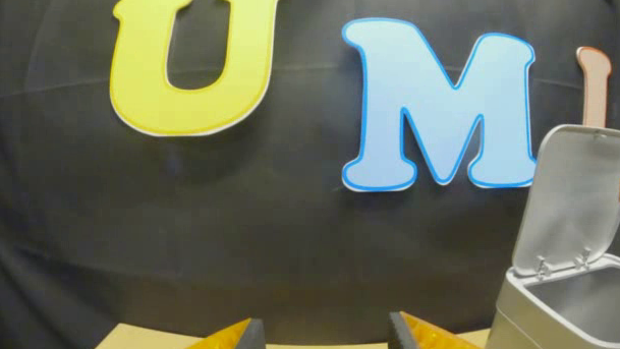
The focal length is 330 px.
1. Compute the depth of the point at (128, 300) in camera coordinates. Tell me briefly.
I'd say 55.1cm.
2. Which is more close to camera, the point at (427, 3) or the point at (597, 223)? Tell me briefly.
Pretty sure it's the point at (597, 223).
3. Estimate the camera's range to the point at (333, 138). Tell me briefly.
Close to 52.1cm.
4. What's the camera's distance to the point at (229, 93)? Tell me briefly.
Maybe 50.3cm.
5. please estimate depth for the point at (62, 245)
Tell me briefly.
Its depth is about 53.0cm.
